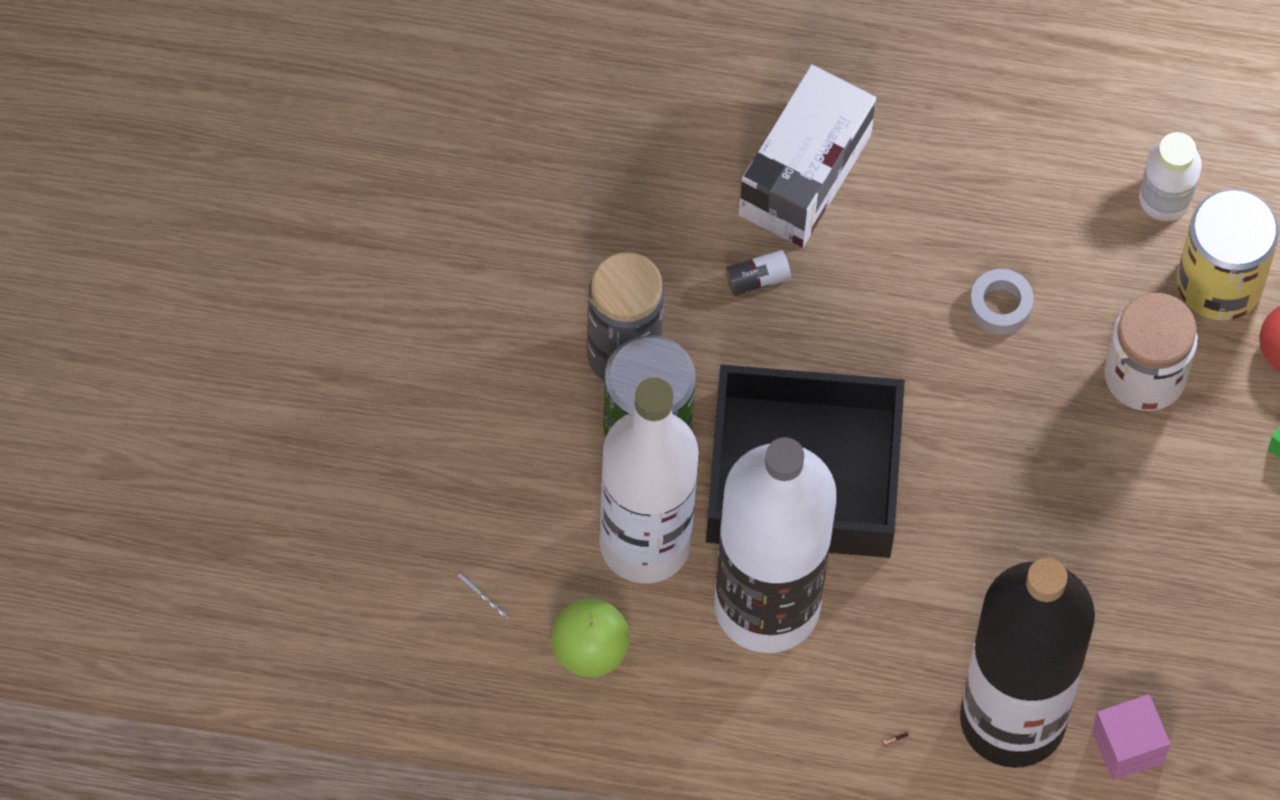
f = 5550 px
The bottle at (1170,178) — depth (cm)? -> roughly 465cm
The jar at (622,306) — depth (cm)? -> roughly 452cm
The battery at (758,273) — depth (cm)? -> roughly 466cm
